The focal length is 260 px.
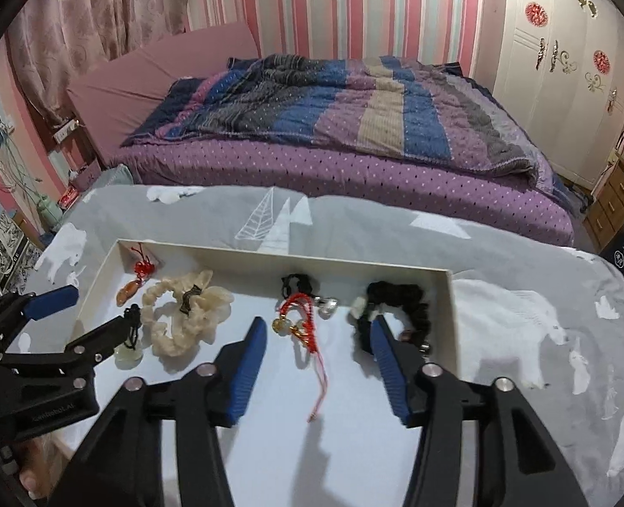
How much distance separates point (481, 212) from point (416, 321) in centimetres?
72.4

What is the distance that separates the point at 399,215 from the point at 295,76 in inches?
53.92

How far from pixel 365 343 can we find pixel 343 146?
2.526ft

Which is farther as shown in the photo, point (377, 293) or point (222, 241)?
point (222, 241)

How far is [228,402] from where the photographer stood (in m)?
0.07

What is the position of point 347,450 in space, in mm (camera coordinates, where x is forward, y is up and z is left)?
(139, -137, -24)

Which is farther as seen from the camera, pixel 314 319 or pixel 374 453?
pixel 314 319

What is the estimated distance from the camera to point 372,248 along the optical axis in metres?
0.24

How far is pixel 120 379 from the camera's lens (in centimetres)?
16.6

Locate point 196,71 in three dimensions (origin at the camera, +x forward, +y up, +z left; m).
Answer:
(1.436, 1.377, 0.880)

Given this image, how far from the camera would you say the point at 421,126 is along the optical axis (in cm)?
82.9

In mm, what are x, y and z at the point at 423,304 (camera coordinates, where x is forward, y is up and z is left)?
(185, -40, -86)

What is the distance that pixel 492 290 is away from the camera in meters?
0.20

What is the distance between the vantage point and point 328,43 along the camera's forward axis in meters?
1.90

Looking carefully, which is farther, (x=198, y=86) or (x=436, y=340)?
(x=198, y=86)

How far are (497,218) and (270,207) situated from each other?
0.78 meters

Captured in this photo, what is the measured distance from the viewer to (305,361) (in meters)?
0.18

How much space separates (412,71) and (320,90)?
944 millimetres

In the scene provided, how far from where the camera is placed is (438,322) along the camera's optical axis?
0.583ft

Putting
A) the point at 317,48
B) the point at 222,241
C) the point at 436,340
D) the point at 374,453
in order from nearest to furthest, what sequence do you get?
the point at 374,453
the point at 436,340
the point at 222,241
the point at 317,48

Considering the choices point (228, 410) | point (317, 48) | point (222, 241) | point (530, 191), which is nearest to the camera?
point (228, 410)

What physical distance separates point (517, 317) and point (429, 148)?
72.3cm

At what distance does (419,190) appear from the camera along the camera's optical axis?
0.74m
